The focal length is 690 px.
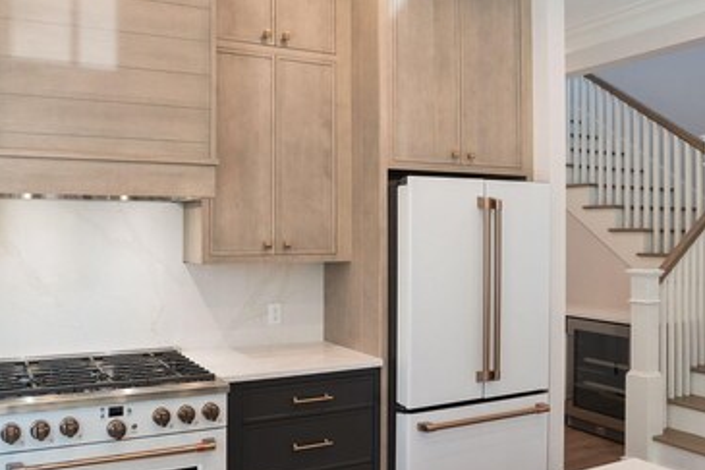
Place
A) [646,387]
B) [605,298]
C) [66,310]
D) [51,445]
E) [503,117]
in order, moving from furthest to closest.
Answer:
[605,298]
[646,387]
[503,117]
[66,310]
[51,445]

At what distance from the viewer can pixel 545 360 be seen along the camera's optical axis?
333 centimetres

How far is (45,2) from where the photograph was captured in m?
2.38

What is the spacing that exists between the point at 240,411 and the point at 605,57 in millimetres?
3338

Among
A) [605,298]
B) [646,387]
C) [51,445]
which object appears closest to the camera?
[51,445]

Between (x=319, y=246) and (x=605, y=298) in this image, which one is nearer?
(x=319, y=246)

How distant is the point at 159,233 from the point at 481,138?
157 cm

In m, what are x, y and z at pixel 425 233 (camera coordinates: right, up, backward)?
(0.30, 0.01, -2.92)

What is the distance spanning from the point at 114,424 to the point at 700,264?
4157 mm

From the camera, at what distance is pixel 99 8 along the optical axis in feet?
8.15

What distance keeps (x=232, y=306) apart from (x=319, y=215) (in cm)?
61

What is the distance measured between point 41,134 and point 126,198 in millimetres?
407

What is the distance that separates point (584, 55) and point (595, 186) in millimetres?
1738

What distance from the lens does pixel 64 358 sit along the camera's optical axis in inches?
108

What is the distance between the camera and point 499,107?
3.39 metres

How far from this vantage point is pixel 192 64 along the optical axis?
8.76 feet

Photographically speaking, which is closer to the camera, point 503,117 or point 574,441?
point 503,117

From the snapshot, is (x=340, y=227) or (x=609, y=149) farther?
(x=609, y=149)

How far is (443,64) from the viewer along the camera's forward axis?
126 inches

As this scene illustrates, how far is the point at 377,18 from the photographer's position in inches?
120

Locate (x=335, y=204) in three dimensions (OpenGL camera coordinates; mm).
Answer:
(-87, 144, -3189)

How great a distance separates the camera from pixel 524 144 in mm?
3464

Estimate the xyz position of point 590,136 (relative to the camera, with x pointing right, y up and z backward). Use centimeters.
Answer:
(206, 87, -631)
